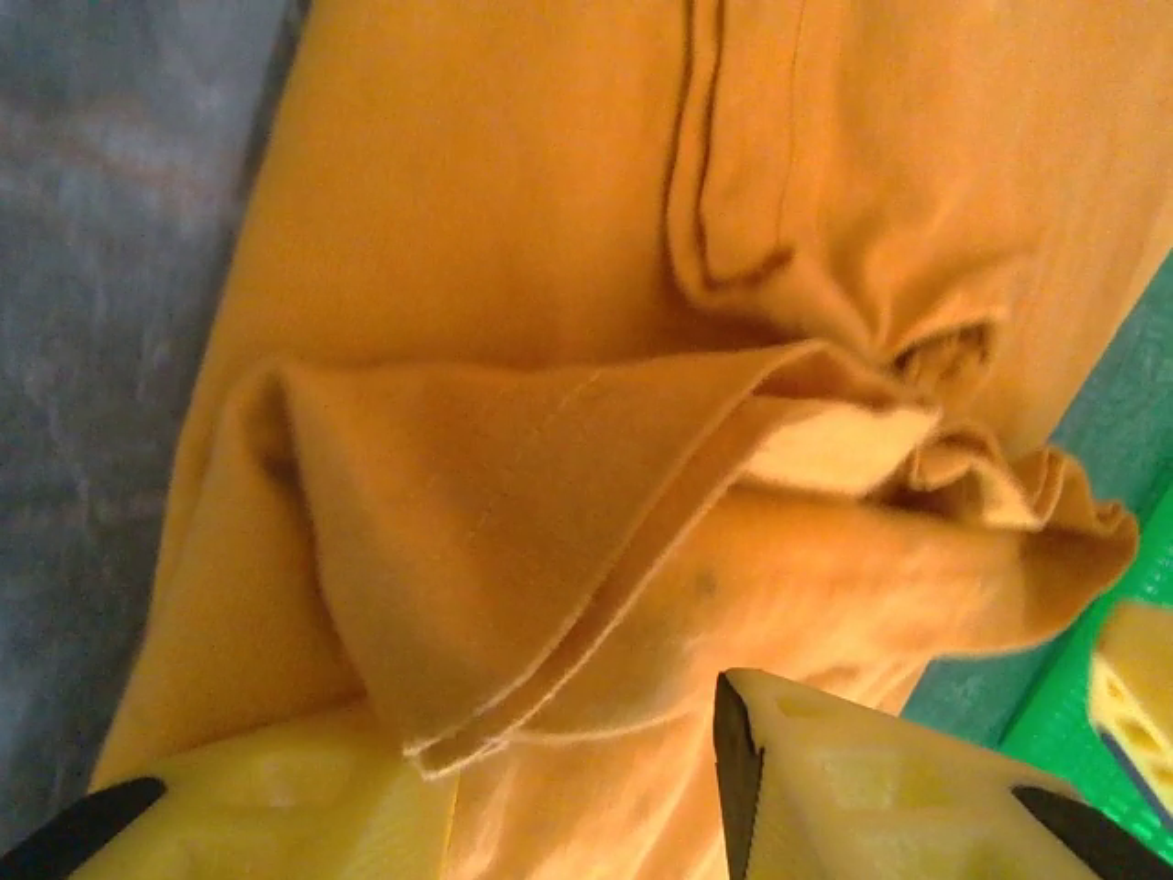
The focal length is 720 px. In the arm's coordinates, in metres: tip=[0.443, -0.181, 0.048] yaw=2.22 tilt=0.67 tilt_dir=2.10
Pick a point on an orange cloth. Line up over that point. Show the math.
Orange cloth: at (657, 334)
Spot straight below the gripper: (586, 708)
Error right in the image ≈ 0.030 m
Error up in the image ≈ 0.038 m
Image right, in the arm's axes = (cos(yaw), sin(yaw)) = (cos(2.22), sin(2.22)) = (-0.605, 0.797)
Image up, in the arm's axes = (-sin(yaw), cos(yaw)) = (-0.797, -0.605)
Move = error right * image right + error up * image up = 0.030 * (-0.605, 0.797) + 0.038 * (-0.797, -0.605) = (-0.048, 0.001) m
Target = tip + move = (0.443, -0.181) + (-0.048, 0.001) = (0.395, -0.180) m
Length of the move = sqrt((-0.048)^2 + 0.001^2) = 0.048 m
Lined up already (within 0.02 m)? 0.048 >= 0.02, so no
